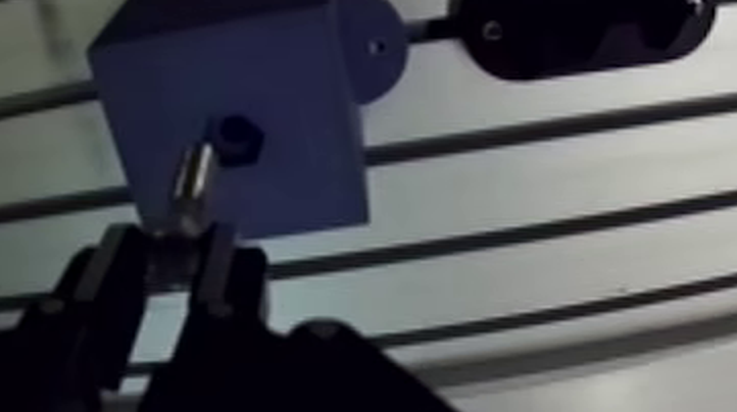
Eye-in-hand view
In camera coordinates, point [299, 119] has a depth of 23 centimetres.
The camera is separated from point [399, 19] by 28 centimetres.
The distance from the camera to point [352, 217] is 25 centimetres.
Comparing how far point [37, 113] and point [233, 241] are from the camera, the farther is point [37, 113].
